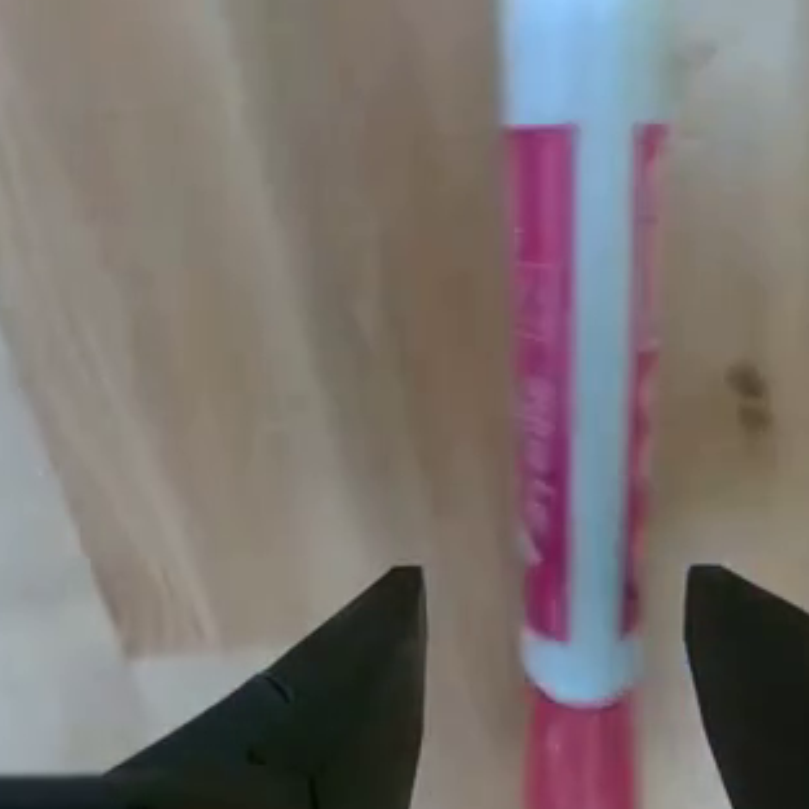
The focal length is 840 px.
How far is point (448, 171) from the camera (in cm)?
10.6
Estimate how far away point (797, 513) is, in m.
0.119
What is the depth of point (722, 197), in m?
0.105
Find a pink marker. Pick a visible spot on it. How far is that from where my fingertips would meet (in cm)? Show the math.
Where the fingertips would meet: at (556, 592), depth ≈ 10.9 cm
Pink marker: at (580, 21), depth ≈ 9.0 cm
Forward = object depth - fingertip depth = 9.0 - 10.9 = -1.9 cm
Right of the fingertips ≈ 0.1 cm
Down from the fingertips ≈ -6.4 cm
Total distance = √(forward² + right² + down²) = √((-1.9)² + 0.1² + (-6.4)²) = 6.7 cm
